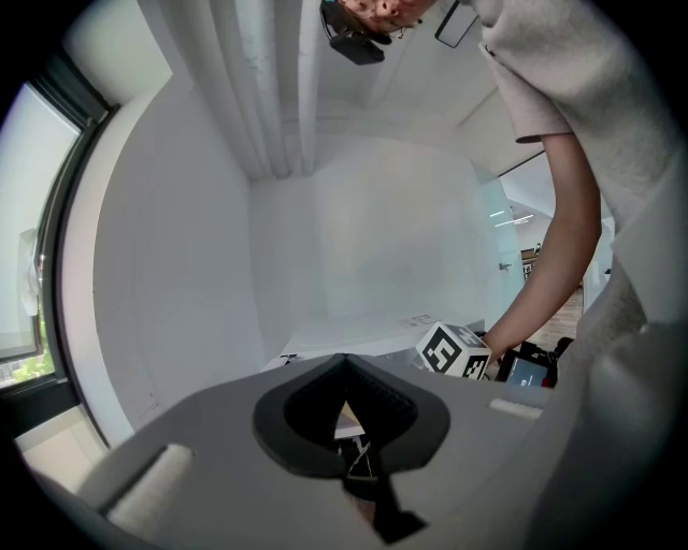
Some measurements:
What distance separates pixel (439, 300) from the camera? 1269 millimetres
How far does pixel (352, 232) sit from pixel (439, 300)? 934 millimetres
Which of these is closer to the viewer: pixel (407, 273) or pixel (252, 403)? Pixel (252, 403)
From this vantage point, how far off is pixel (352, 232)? 1205 millimetres
